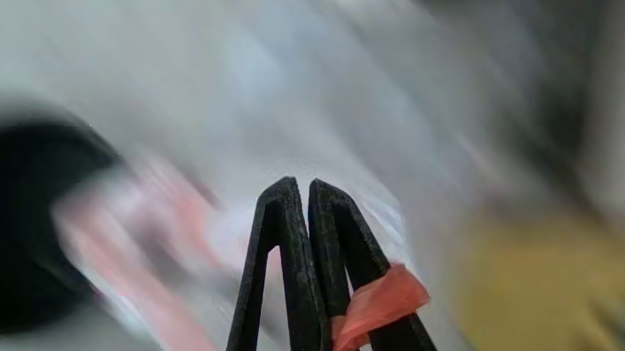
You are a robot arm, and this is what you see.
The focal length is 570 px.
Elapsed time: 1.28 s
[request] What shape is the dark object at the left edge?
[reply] It looks rounded, though it's blurred and cut off by the edge of the photo.
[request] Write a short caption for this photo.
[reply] Black gripper fingers with a strip of red material on one, in front of a heavily blurred scene.
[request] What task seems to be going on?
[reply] The scene is too blurred to tell the task, but the gripper or camera seems to be in motion.
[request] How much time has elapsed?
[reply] The elapsed time is 1.28 s.
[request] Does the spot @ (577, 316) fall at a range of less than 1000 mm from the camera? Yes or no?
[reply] Yes.
